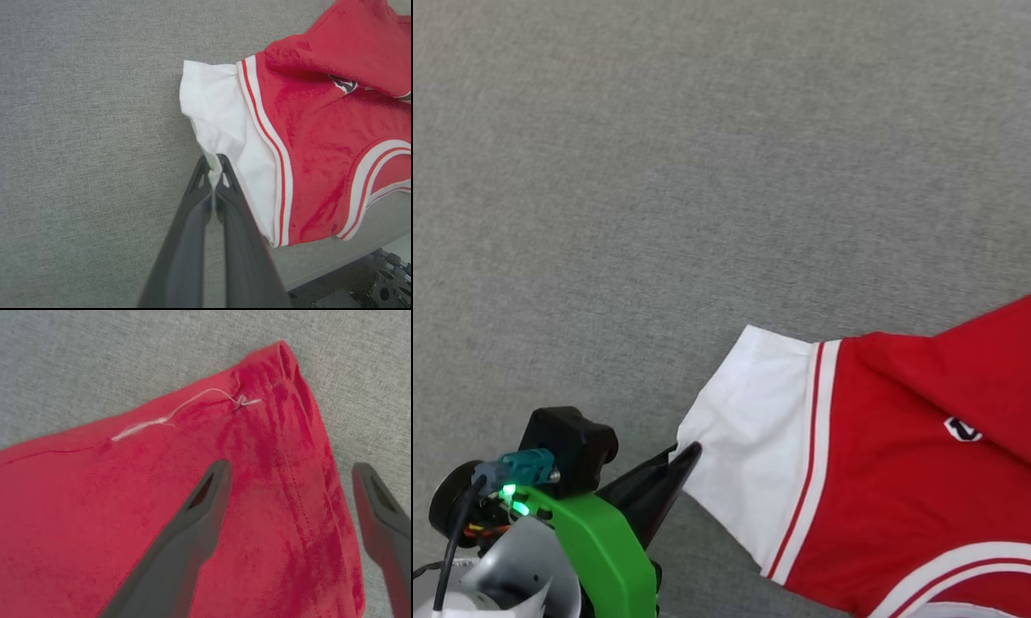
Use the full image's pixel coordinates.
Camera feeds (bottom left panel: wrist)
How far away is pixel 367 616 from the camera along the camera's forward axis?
141 millimetres

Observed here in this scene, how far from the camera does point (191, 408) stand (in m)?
0.137

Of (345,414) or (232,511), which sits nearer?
(345,414)

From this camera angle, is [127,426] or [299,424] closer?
[299,424]

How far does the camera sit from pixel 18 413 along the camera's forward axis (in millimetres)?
163

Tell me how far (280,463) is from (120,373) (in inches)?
3.24

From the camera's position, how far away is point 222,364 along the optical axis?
0.132 meters

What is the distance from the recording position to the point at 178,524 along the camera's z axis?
8.2cm

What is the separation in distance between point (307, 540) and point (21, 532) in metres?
0.141

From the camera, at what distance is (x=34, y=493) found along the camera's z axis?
169mm

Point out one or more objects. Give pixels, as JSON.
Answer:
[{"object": "loose white thread", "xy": [160, 421]}]

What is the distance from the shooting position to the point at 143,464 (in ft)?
0.492

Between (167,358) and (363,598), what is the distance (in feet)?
0.473

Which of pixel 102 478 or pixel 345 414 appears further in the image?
pixel 102 478

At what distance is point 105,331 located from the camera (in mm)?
142

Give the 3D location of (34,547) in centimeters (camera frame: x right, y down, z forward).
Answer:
(-8.3, 4.1, 17.5)

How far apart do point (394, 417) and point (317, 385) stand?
1.44 inches

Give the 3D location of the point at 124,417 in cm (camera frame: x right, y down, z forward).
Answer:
(-3.5, -2.1, 14.7)
